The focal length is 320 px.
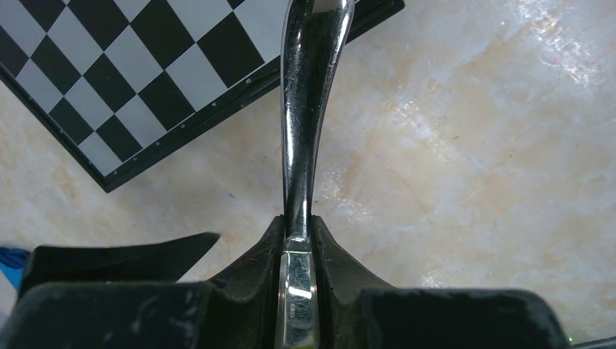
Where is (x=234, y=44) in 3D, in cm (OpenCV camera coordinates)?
(-4.7, -8.4, 20.0)

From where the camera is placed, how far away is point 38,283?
0.204 m

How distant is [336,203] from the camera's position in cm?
26.8

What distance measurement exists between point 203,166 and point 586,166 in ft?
0.947

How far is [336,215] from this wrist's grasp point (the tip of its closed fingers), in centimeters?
12.9

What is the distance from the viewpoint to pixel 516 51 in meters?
0.177

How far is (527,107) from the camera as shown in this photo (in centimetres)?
19.0

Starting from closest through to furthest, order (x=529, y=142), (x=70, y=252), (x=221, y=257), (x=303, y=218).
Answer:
(x=303, y=218), (x=529, y=142), (x=70, y=252), (x=221, y=257)

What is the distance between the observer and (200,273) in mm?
380

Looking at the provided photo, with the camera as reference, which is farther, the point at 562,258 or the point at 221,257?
the point at 221,257

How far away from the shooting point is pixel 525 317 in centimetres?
3.3

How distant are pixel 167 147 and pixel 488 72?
0.240 meters

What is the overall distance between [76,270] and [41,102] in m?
0.164

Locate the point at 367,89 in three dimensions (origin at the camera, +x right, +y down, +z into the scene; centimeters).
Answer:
(4.0, -5.9, 21.1)

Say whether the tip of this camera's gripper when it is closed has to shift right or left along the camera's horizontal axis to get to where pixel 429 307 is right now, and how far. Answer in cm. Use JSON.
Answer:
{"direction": "right", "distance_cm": 1.7}

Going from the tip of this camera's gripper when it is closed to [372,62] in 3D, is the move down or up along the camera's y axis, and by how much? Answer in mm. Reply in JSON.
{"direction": "up", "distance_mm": 94}

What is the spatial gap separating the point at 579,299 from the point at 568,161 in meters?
0.128

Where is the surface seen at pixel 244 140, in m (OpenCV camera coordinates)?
(-0.053, -0.030, 0.262)

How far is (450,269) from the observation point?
0.884ft

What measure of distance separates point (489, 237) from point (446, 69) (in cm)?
13.6

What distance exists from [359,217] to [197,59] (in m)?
0.175

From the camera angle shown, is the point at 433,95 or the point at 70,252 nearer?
the point at 433,95

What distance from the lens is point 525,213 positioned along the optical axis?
0.736ft

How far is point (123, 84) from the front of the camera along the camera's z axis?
0.789 feet

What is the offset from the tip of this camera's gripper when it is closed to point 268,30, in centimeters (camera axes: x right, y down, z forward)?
(-2.0, -10.9, 4.0)

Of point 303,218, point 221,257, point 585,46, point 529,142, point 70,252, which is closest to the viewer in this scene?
point 303,218
